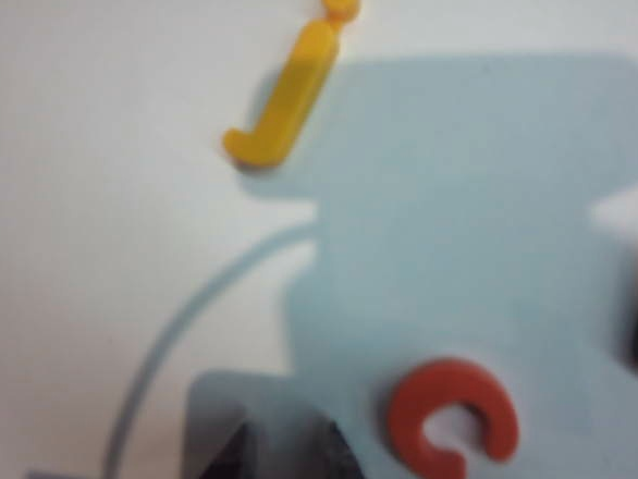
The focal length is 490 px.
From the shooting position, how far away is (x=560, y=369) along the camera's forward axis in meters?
0.086

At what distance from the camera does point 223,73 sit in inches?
3.89

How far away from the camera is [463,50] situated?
8.8 cm

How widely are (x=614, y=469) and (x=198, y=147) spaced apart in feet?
0.319

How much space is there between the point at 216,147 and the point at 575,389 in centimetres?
8.1

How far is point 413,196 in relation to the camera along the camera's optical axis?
9.1 centimetres

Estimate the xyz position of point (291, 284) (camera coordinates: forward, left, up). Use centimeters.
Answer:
(9.7, 0.5, -0.9)

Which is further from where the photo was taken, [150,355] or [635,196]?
[150,355]

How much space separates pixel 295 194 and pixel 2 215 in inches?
2.67

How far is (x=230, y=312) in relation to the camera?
0.331 ft

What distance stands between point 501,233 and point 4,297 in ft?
0.352

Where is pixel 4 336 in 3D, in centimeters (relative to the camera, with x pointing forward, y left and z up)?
(11.5, 7.1, -2.2)

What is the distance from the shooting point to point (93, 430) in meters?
0.110

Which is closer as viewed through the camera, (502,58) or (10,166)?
(502,58)

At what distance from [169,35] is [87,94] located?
0.022m

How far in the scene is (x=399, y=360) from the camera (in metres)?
0.093

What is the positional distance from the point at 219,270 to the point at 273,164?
0.080 feet

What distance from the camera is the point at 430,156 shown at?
9.0cm

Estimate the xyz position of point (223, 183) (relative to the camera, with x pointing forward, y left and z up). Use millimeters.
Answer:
(100, 19, 11)

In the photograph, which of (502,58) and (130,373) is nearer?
(502,58)

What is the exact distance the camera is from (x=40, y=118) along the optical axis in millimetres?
110
